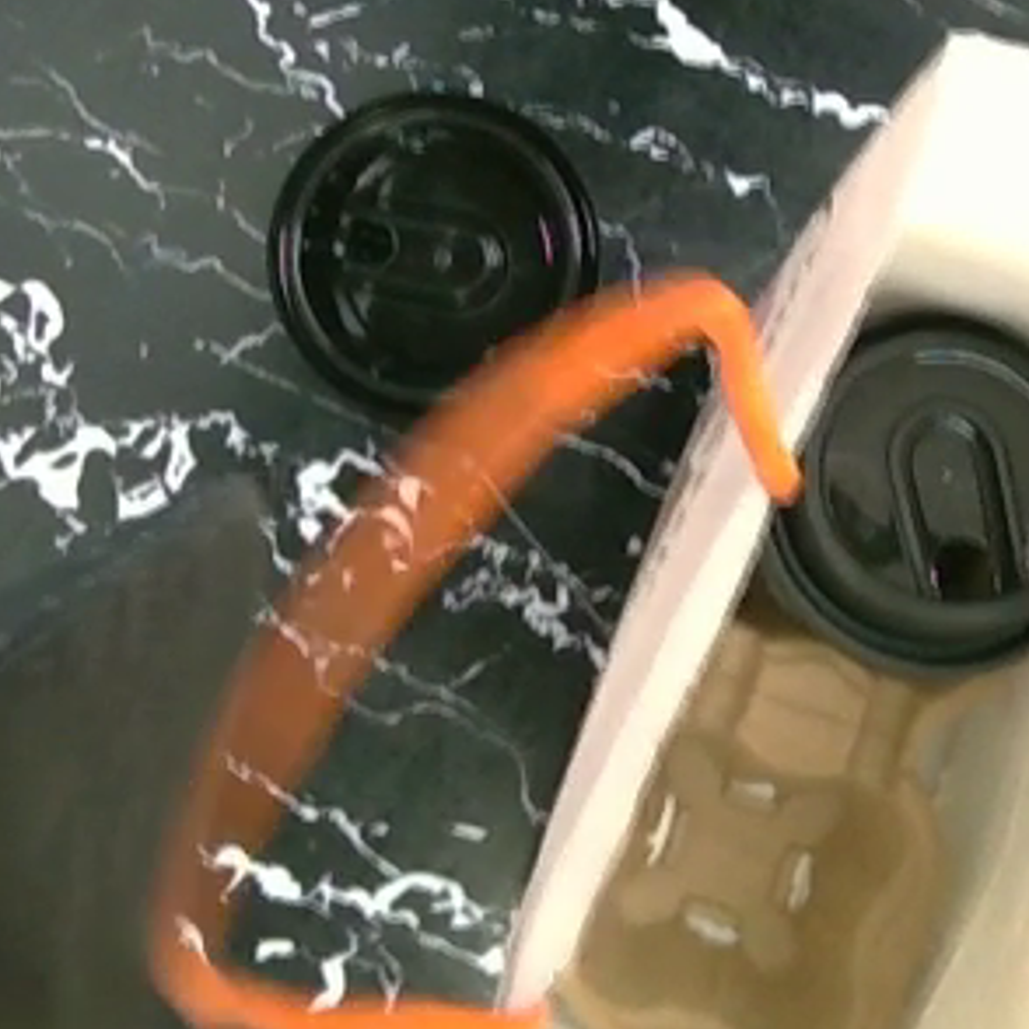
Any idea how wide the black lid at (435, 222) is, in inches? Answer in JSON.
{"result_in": 3.4}
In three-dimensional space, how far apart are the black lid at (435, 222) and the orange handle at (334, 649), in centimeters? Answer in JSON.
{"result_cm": 14.6}
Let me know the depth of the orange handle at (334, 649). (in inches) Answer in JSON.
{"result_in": 17.0}
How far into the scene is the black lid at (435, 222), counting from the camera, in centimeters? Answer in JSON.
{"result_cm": 38.0}
